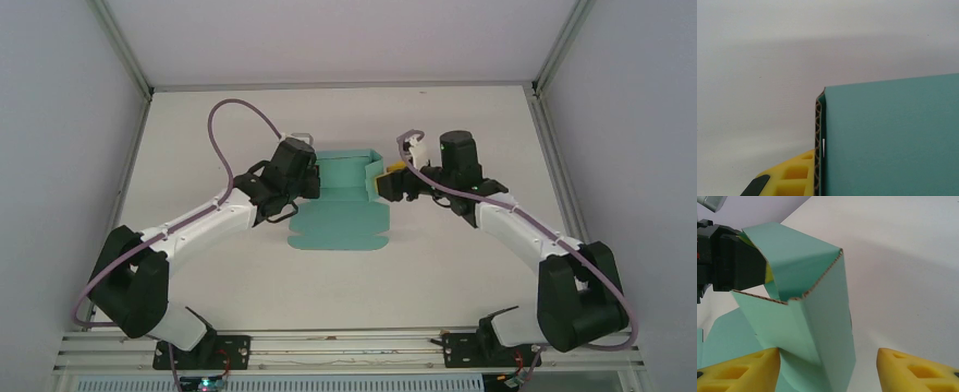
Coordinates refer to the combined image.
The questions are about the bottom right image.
The distance between the lens and the raised corner wall near column 828, row 318 is 7.5 cm.
The picture puts pixel column 866, row 240 at a depth of 37.8 cm.
The picture puts pixel column 948, row 307 at a depth of 22.7 cm.
The 3D distance between the raised corner wall near column 828, row 318 and pixel column 720, row 283 comes to 16.6 cm.
